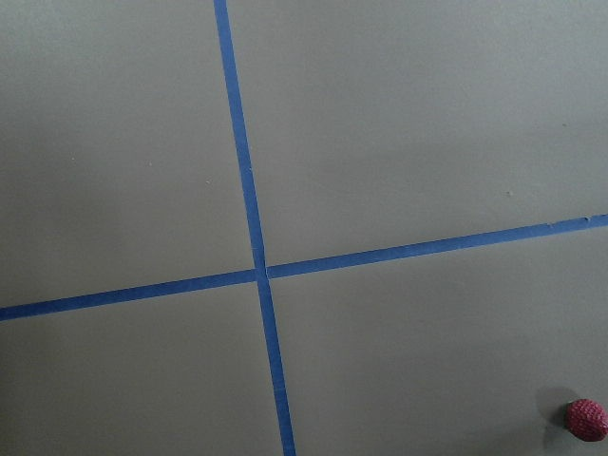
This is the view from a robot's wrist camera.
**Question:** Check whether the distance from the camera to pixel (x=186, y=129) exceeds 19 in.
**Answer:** no

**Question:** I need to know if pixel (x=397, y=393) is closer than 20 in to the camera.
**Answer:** yes

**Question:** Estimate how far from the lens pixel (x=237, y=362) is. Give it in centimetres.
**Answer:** Roughly 35.1 cm.

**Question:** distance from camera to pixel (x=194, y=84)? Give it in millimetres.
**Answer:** Depth: 352 mm.

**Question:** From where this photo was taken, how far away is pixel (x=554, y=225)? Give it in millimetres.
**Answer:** Its depth is about 355 mm.

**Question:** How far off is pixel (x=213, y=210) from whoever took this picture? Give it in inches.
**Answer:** Roughly 13.8 in from the viewpoint.

